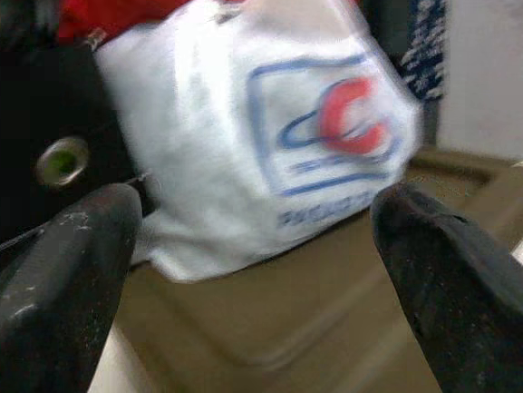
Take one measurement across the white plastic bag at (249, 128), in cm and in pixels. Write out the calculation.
Physical size ~ 23.7 cm
Opposite edges: (189, 2), (303, 240)
Size in pixels = sqrt((303 - 189)**2 + (240 - 2)**2) = 264 px
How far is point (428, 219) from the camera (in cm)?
7.4
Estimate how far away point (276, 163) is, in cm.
28.2
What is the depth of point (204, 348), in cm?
23.7
